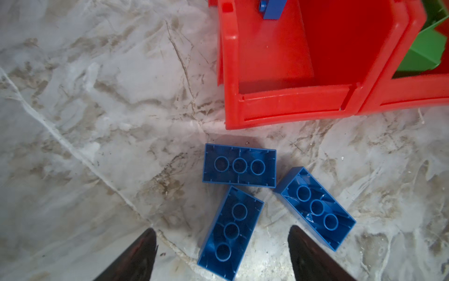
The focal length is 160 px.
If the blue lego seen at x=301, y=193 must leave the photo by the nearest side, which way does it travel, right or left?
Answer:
right
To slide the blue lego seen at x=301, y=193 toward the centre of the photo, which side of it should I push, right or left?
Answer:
right
